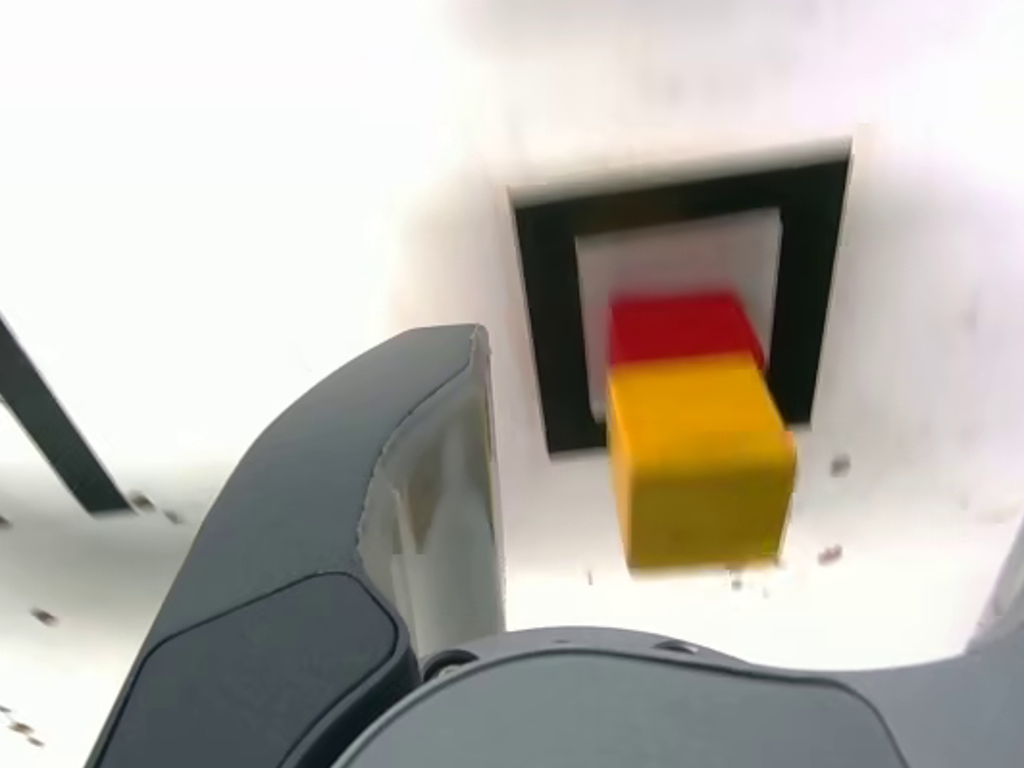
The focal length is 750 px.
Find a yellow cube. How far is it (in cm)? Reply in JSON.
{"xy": [701, 447], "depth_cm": 18.3}
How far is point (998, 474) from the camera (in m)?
0.29
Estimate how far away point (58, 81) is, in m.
0.20
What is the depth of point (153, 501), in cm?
29.9
